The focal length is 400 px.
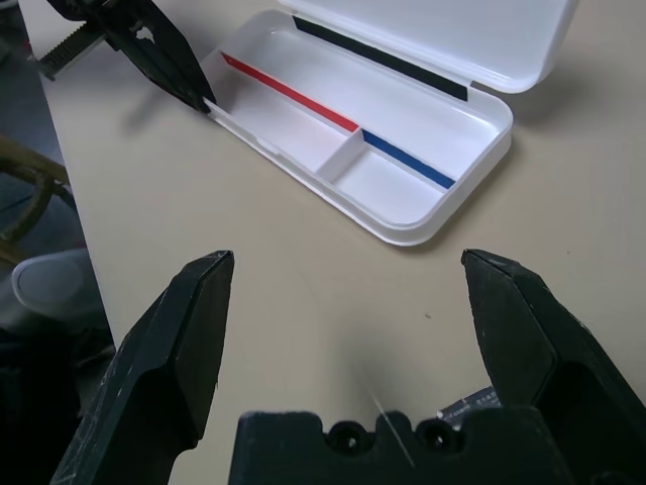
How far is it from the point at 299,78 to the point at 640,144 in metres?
0.188

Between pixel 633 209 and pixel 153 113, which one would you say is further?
pixel 153 113

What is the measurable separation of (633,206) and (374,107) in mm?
134

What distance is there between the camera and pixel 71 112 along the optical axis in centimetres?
31.1

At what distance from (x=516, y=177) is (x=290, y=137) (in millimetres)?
125

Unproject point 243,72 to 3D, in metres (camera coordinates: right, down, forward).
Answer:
(-0.050, -0.117, 0.273)

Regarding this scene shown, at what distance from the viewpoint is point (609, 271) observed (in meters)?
0.163

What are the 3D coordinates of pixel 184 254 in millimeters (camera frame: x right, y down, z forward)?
(-75, 7, 225)

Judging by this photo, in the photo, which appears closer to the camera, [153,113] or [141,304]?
[141,304]

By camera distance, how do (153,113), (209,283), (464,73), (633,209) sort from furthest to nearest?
(153,113) > (464,73) > (633,209) > (209,283)

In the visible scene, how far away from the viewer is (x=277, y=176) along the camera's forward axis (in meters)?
0.228

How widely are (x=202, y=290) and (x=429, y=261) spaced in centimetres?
12.2

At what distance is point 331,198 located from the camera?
0.684 feet

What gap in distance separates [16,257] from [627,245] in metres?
1.358

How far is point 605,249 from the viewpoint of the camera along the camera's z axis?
0.167 metres

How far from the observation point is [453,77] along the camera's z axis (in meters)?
0.215

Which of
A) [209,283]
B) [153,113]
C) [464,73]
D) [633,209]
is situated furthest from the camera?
[153,113]

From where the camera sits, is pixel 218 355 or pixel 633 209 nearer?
pixel 218 355

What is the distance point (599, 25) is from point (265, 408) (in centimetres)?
26.1

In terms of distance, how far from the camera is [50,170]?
1.129 meters

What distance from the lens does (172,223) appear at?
0.778ft

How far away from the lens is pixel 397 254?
0.629 feet

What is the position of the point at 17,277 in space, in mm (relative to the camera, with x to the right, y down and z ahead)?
(-297, 35, 392)
